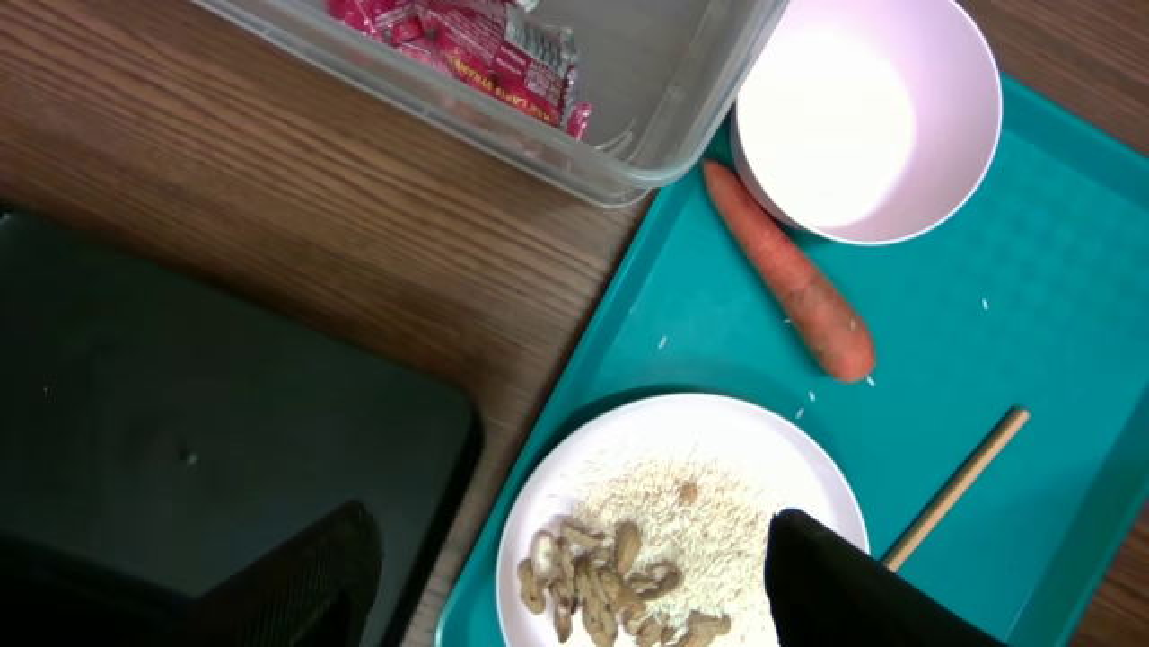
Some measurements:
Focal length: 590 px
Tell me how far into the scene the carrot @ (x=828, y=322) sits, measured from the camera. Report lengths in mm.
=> 278 millimetres
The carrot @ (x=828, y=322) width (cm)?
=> 2.2 centimetres
